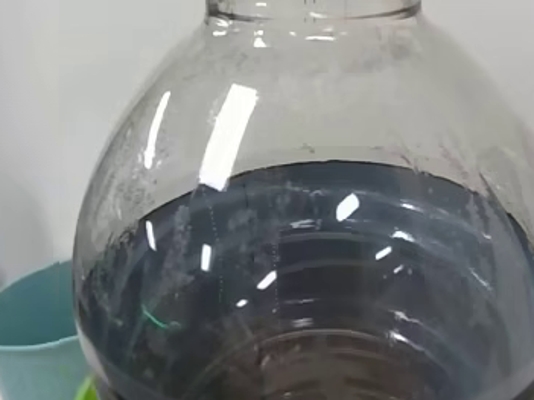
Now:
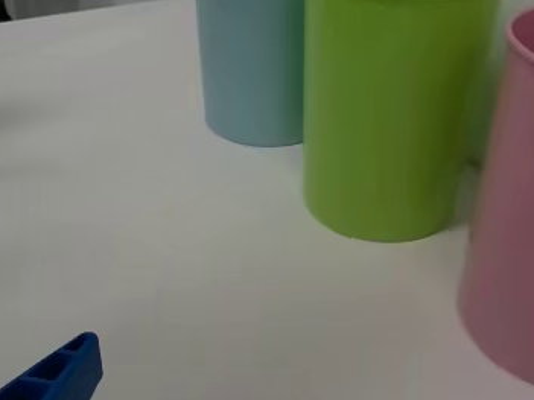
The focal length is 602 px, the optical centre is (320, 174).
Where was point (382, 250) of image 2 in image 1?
out of view
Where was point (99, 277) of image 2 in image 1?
out of view
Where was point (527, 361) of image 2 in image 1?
out of view
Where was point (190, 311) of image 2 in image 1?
out of view
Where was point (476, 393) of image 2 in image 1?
out of view
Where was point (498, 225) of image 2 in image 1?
out of view
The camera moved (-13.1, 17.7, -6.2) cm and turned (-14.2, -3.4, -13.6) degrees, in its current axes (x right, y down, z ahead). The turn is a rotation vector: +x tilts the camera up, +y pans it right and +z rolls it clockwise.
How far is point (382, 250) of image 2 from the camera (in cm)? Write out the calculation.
In image 1: out of view, so can't triangulate
Depth by eye: about 52.6 cm
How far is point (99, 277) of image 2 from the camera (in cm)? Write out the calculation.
In image 1: out of view, so can't triangulate
Depth by eye: about 47.7 cm
